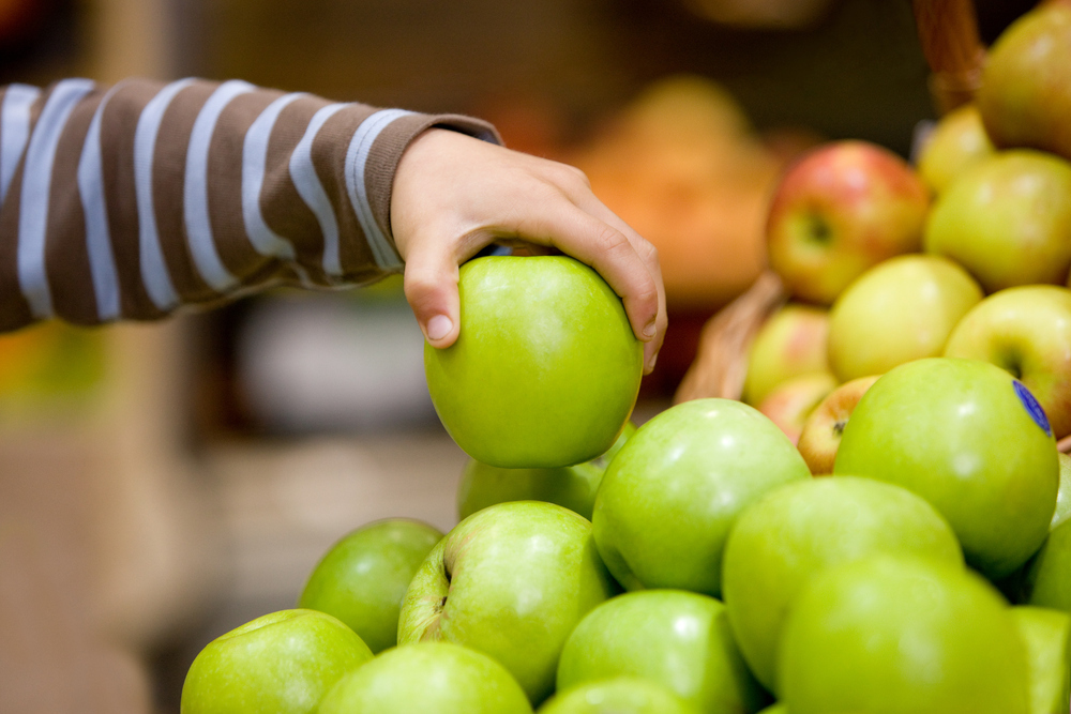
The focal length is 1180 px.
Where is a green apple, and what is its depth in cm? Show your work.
Pixel: (816, 547)
Edges: (726, 601), (917, 496)
Apparent size = √((917 − 726)² + (601 − 496)²) = 218 px
Real size ≈ 7.0 cm
Distance from the camera = focal length × real size / apparent size = 1180 × 7.0 / 218 = 37.9 cm
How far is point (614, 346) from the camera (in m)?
0.480
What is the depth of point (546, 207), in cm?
48.8
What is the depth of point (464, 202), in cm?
49.7
